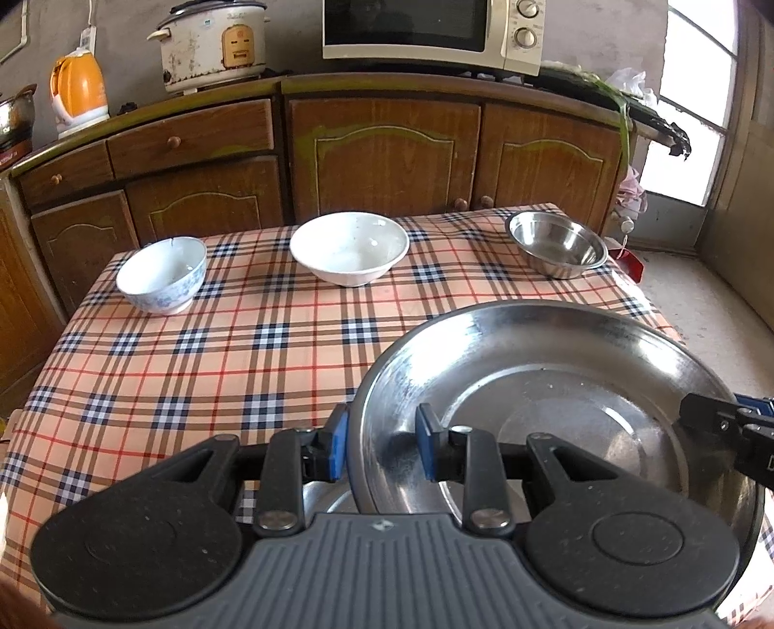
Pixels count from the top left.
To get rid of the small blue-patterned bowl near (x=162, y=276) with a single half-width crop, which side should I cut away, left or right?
Left
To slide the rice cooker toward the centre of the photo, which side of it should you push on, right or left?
Left
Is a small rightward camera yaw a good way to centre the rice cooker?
No
